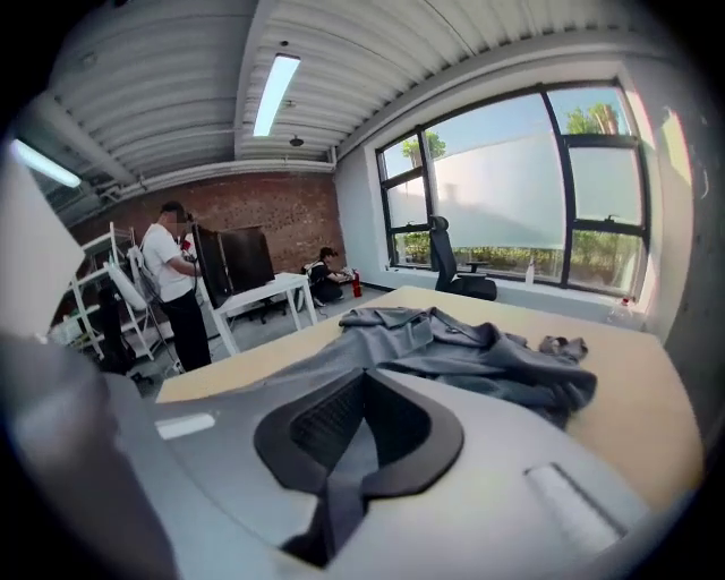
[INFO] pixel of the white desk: (247, 297)
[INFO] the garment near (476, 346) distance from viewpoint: 1 foot.
